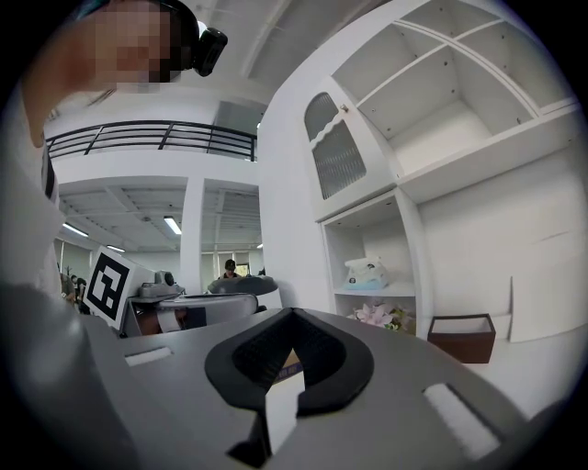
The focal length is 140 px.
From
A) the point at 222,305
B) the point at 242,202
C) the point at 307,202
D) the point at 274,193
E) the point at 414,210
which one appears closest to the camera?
the point at 222,305

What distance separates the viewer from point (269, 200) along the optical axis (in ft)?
5.126

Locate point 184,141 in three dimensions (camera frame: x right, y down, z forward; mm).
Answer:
(-1885, -1611, 1725)

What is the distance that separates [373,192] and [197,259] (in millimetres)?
1641

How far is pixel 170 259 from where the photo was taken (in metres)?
3.866

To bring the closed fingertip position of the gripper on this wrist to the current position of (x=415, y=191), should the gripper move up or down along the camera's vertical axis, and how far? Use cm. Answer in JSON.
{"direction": "up", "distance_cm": 17.9}

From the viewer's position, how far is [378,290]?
12.95 inches

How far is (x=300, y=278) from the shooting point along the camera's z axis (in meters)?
1.022

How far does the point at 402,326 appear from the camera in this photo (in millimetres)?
301

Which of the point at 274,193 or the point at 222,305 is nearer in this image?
the point at 222,305

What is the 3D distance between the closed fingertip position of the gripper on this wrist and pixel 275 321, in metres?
0.022

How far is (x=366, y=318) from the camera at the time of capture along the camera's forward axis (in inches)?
12.90

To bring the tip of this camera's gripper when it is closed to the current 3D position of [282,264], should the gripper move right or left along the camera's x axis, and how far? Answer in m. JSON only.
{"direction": "left", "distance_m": 0.107}

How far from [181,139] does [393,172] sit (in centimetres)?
301.9

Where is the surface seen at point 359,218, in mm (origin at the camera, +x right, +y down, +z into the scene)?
(231, -61, 465)

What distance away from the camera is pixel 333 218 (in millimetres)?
457

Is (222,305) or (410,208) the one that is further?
(410,208)

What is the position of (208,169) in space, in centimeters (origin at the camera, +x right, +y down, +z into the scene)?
(-117.4, -90.5, 160.2)

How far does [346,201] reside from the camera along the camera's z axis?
39.3 cm

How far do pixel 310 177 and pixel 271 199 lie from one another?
1041 mm

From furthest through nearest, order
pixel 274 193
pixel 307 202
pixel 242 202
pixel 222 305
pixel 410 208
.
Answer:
pixel 242 202 → pixel 274 193 → pixel 307 202 → pixel 410 208 → pixel 222 305

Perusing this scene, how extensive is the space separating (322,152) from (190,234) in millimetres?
1558

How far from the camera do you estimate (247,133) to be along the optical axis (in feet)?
7.312

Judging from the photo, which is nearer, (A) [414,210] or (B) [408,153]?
(A) [414,210]

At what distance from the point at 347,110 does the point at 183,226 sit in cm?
174.7

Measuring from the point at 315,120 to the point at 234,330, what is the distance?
0.726 m

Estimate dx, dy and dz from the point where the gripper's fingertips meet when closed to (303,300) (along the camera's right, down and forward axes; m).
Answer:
(0.074, 0.432, 0.877)
